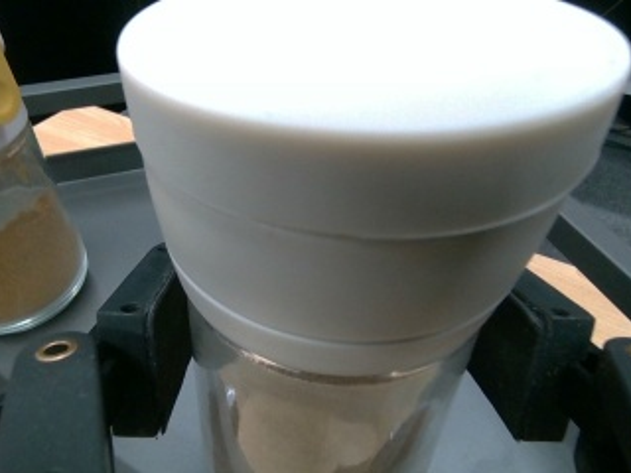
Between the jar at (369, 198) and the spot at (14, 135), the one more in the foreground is the jar at (369, 198).
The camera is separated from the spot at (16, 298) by 15.0 centimetres.
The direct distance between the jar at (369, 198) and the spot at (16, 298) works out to 16.2 centimetres.
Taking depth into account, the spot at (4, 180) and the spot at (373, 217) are 13.2 centimetres apart.
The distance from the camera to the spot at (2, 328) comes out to 15.5 centimetres.
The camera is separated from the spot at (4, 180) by 12.4 centimetres.
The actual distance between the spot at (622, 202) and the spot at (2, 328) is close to 176.0 centimetres.
